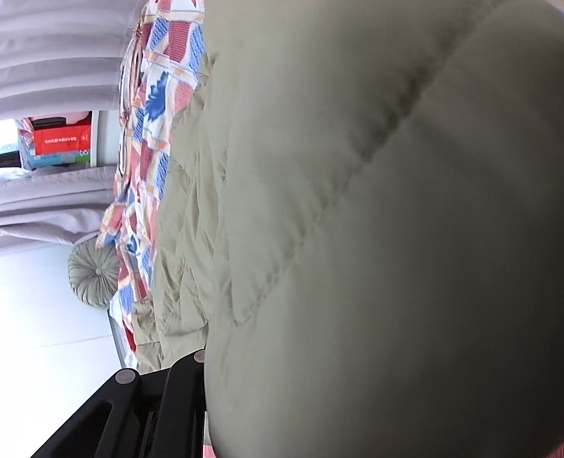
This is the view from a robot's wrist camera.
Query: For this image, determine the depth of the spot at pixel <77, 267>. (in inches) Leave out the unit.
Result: 36.7
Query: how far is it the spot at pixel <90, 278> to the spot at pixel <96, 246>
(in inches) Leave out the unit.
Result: 6.5
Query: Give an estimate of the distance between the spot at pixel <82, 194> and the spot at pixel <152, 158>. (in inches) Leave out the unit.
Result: 32.1
